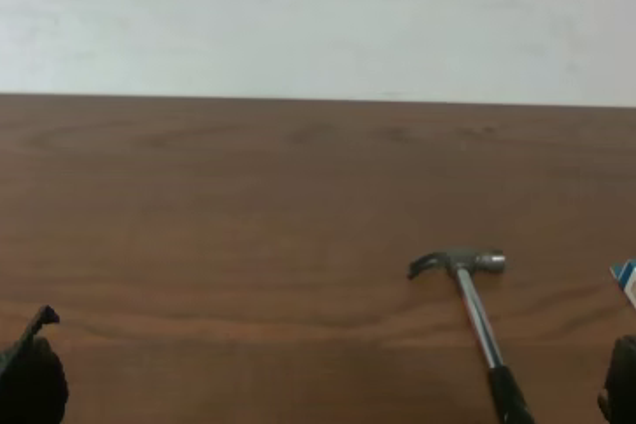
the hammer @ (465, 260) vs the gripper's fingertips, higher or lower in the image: higher
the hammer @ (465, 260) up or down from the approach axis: down
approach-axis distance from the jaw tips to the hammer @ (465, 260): 0.247 m
